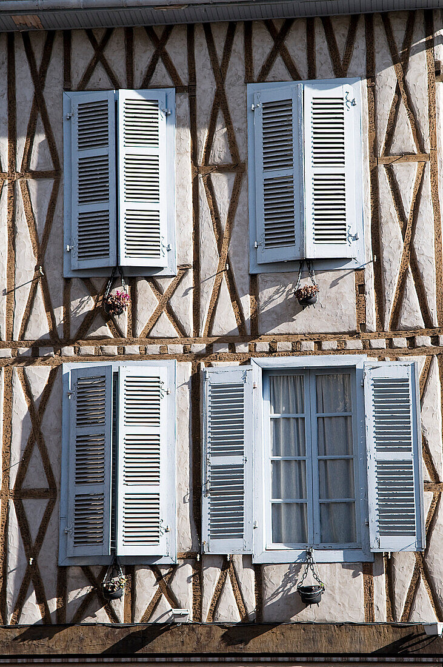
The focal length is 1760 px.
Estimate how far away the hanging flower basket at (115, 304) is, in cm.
1580.5
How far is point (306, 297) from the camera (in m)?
15.609
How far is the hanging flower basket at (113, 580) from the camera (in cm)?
1507.0
